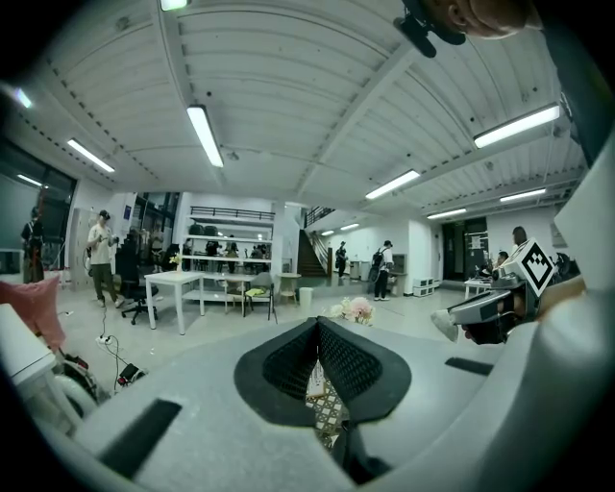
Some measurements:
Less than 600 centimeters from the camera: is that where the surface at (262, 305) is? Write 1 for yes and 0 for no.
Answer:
1
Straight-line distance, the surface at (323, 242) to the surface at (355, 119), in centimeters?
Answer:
around 464.6 centimeters
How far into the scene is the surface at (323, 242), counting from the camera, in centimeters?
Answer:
around 575.3 centimeters
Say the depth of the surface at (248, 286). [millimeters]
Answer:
around 2518 millimeters
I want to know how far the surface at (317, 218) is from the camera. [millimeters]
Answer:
around 5506 millimeters
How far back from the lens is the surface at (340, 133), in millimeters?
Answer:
around 1517 millimeters
